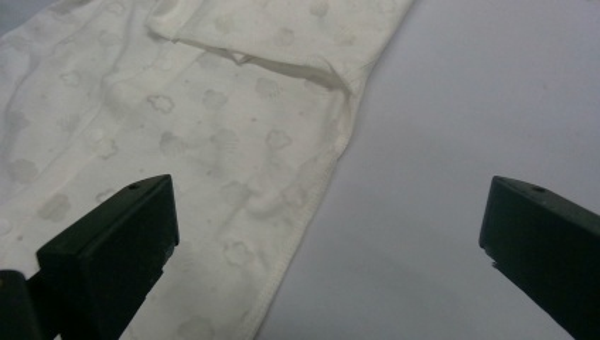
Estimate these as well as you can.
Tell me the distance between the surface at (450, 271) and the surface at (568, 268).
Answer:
0.093 meters
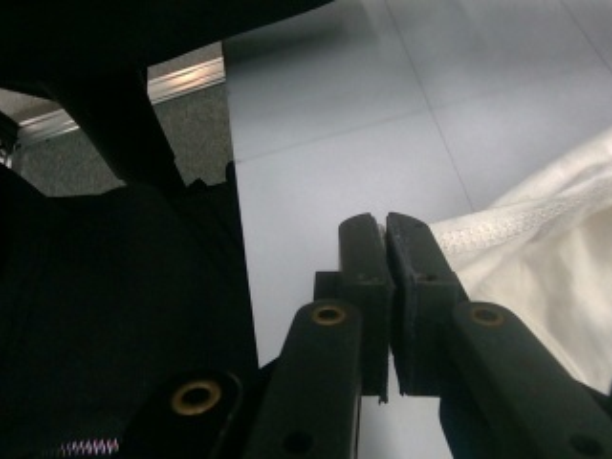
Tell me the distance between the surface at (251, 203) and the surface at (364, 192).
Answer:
0.057 meters
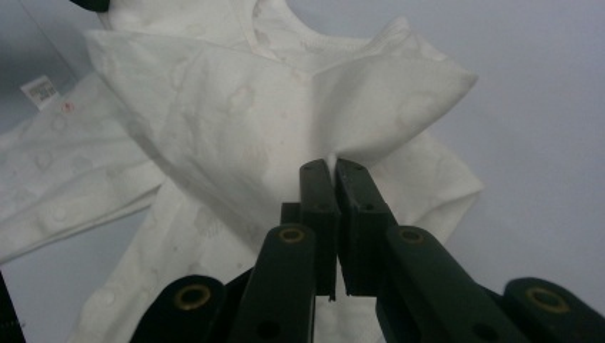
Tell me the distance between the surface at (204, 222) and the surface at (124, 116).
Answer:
0.117 meters
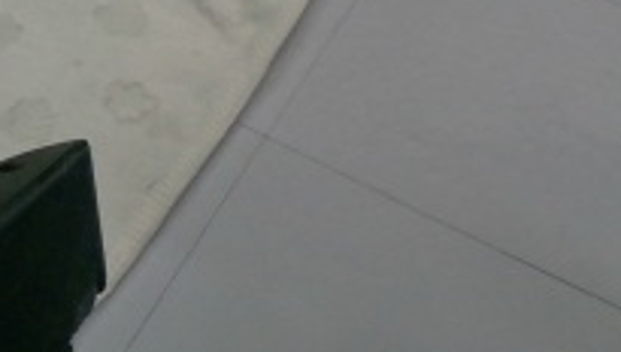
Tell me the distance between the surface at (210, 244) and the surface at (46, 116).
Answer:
0.066 meters
